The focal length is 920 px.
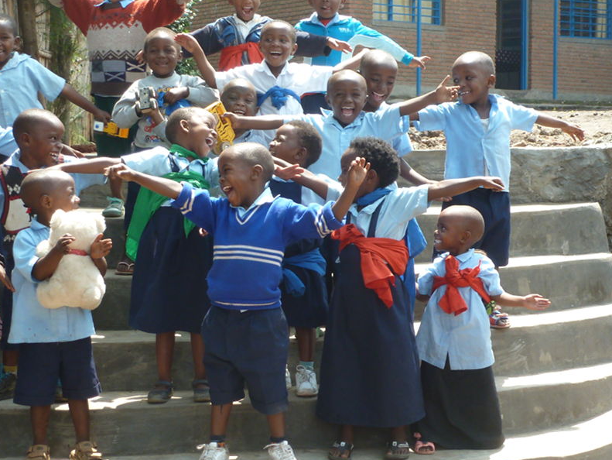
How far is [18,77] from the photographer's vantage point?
502cm

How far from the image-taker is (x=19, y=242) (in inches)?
144

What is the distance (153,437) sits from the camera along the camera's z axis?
3.93 metres

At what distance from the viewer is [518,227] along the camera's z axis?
5.47 m

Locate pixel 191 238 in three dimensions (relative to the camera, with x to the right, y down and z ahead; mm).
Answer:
(-503, 36, 4024)

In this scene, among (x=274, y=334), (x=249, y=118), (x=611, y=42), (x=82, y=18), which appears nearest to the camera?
(x=274, y=334)

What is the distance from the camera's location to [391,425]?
3790 millimetres

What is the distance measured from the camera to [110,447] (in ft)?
12.8

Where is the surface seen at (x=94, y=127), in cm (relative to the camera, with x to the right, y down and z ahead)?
(-120, -58, 521)

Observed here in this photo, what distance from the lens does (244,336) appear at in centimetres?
360

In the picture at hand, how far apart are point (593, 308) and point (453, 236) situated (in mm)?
1605

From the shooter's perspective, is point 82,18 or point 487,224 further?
point 82,18

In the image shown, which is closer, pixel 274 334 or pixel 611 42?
pixel 274 334

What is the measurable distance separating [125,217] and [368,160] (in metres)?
1.31

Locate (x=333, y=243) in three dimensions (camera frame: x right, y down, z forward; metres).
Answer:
(0.12, 0.06, 4.23)

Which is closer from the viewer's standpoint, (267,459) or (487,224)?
(267,459)

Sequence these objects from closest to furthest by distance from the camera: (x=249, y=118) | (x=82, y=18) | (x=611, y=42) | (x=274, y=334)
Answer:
(x=274, y=334) → (x=249, y=118) → (x=82, y=18) → (x=611, y=42)

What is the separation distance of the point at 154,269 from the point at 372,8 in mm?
12645

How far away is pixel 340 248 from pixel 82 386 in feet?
3.97

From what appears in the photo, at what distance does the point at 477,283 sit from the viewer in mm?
3992

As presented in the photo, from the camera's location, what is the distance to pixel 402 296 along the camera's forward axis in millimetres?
3900

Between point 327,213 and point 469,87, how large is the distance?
4.90 ft

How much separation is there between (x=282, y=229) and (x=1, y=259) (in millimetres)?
1145
